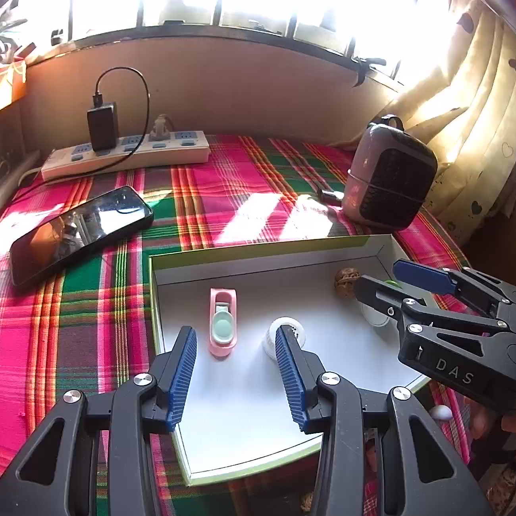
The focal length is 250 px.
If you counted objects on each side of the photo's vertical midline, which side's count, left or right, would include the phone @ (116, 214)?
left
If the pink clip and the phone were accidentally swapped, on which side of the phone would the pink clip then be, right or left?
left
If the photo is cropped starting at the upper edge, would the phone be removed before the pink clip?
yes
